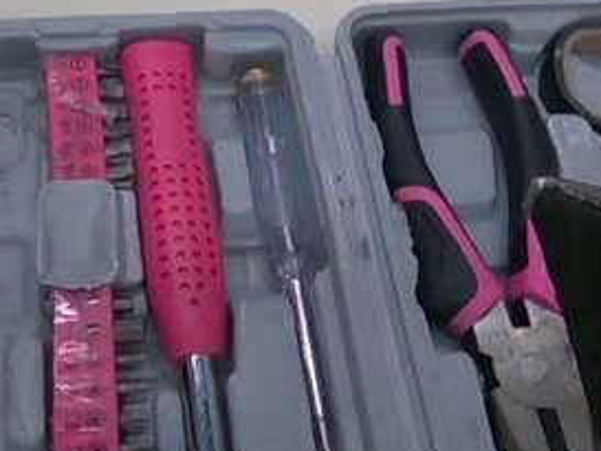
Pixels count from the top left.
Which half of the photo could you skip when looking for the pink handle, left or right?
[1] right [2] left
1

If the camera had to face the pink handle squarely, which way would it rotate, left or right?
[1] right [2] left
2

